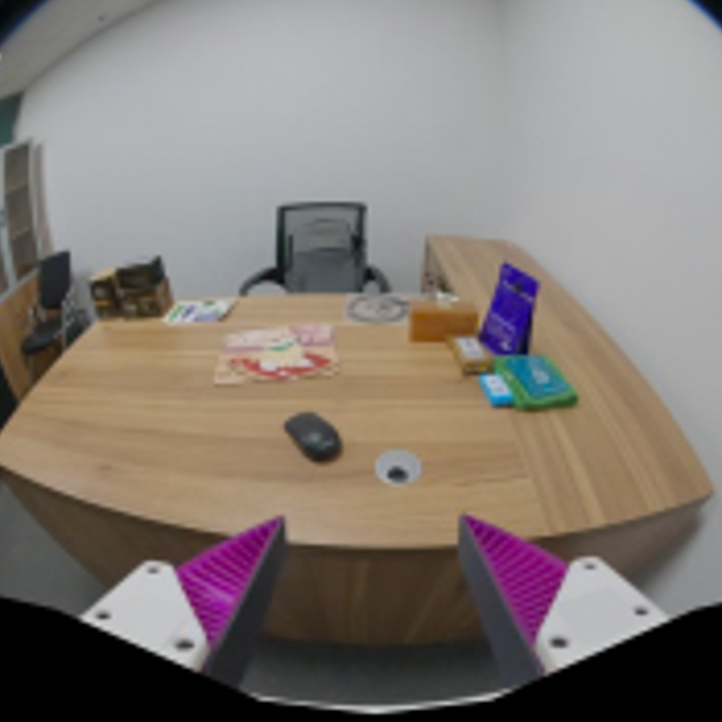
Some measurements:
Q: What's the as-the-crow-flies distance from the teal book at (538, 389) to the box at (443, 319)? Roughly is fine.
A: Looks like 26 centimeters.
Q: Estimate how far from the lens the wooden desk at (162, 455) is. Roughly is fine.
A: Somewhere near 52 centimeters.
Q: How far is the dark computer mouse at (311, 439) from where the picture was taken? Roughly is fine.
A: Somewhere near 53 centimeters.
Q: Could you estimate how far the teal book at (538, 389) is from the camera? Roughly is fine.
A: Around 63 centimeters.
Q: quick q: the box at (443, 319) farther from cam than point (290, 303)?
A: No
